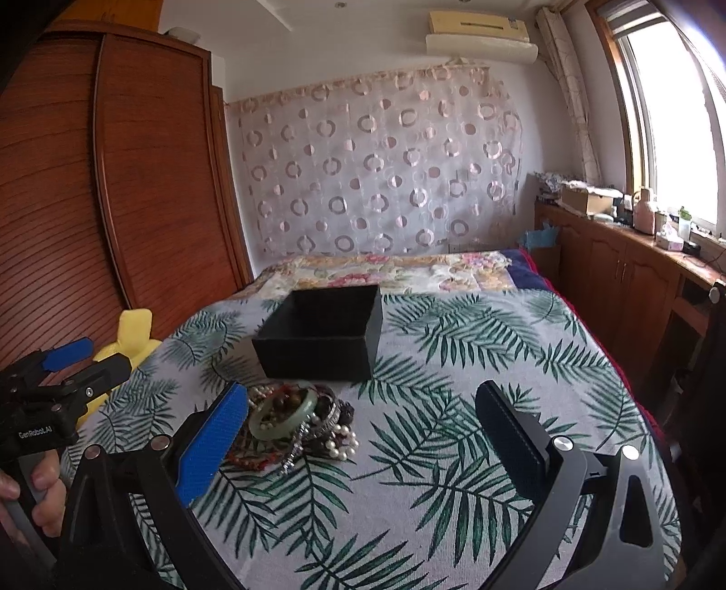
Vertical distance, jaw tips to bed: 110 millimeters
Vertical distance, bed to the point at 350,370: 18 millimeters
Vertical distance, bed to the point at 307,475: 0 millimeters
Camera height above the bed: 201 millimeters
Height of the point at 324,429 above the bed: 22 millimeters
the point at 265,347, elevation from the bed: 47 millimeters
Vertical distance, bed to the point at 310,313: 24 millimeters
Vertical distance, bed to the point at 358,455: 0 millimeters
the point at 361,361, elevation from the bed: 28 millimeters
